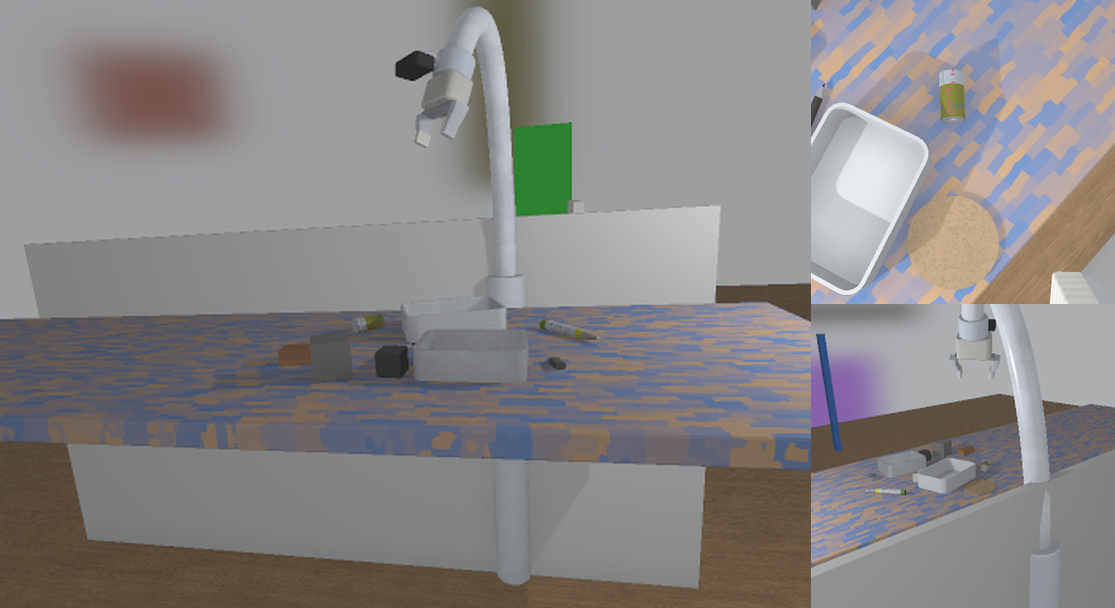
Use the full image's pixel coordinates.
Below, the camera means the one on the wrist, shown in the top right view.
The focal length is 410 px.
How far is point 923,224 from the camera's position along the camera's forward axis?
41.2 centimetres

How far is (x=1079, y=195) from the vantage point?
1217 mm

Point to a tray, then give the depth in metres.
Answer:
(846, 198), 0.418 metres

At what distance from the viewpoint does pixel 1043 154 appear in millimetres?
428

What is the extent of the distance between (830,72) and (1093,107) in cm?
28.6

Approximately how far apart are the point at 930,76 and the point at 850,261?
0.212 m

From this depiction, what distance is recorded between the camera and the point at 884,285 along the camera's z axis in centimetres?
40.5

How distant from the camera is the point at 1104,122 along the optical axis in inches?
17.06

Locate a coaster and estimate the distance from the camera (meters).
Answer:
(953, 242), 0.409 meters

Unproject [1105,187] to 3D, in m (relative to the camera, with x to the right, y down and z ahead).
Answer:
(0.418, 0.105, 1.221)

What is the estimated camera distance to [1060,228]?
47.27 inches

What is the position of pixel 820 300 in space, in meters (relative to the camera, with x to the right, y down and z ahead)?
(-0.143, 0.150, 0.403)

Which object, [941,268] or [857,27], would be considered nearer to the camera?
[941,268]

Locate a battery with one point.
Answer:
(952, 95)

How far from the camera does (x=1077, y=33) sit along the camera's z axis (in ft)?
1.482

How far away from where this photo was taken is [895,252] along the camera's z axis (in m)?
0.411

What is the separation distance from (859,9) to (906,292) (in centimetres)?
31.3

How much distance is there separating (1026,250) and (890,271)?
2.753 feet
